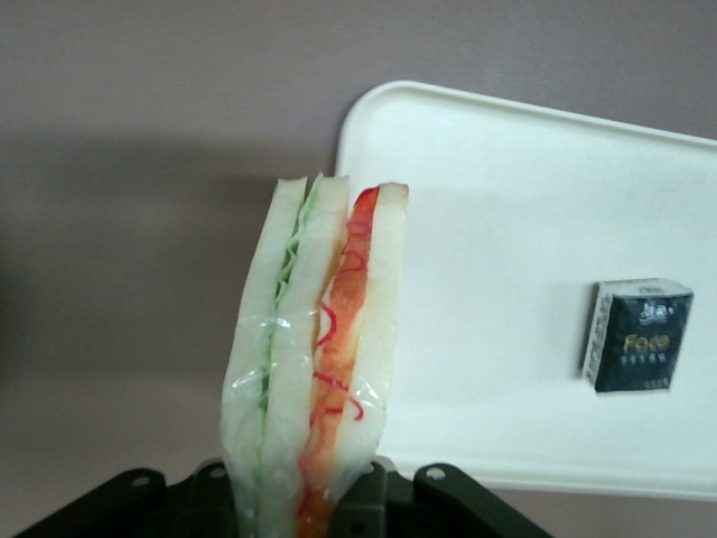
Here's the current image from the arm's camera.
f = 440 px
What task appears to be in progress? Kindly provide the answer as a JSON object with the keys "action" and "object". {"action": "holding or moving", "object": "wrapped sandwich"}
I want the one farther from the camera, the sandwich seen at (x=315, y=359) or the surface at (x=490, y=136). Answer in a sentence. Measured from the camera, the farther of the sandwich seen at (x=315, y=359) and the surface at (x=490, y=136) is the surface at (x=490, y=136).
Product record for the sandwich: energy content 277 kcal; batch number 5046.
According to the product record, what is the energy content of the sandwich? The energy content of the sandwich is 277 kcal.
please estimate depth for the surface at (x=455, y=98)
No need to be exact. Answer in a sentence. The photo places the surface at (x=455, y=98) at a depth of 0.24 metres.
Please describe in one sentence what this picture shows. A black gripper holds a wrapped sandwich beside a white tray, on which a small dark packet labelled "Face" rests, all above a plain greyish surface.
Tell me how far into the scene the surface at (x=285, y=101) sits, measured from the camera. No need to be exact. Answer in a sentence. In camera coordinates, the surface at (x=285, y=101) has a depth of 0.24 metres.
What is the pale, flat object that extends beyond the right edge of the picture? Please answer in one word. Tray
